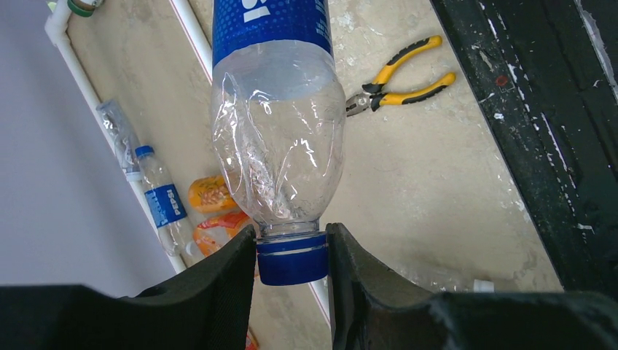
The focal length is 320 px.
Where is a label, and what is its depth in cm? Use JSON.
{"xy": [251, 21], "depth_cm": 12.6}
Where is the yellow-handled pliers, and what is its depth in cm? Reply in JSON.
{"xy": [372, 98], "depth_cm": 37.1}
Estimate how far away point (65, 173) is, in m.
0.64
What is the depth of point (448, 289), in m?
0.40
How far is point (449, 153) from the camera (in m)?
0.36
